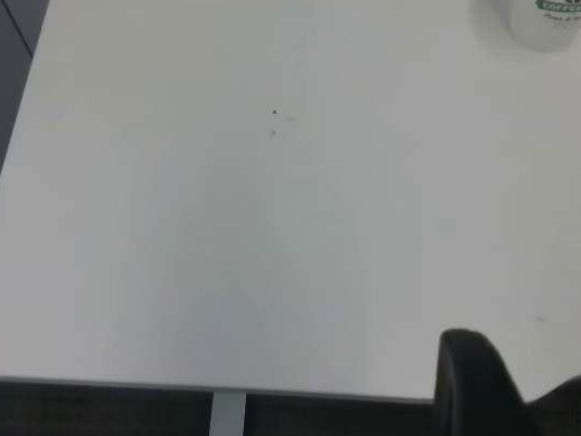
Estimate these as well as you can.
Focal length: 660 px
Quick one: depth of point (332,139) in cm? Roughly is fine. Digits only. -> 55
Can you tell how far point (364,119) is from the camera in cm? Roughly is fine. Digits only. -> 56
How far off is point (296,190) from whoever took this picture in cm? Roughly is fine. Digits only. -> 53
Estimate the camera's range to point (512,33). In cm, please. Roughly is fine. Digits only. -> 60
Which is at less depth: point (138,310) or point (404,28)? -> point (138,310)
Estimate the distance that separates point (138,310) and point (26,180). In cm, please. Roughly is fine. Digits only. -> 15
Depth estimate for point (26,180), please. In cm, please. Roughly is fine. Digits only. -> 54
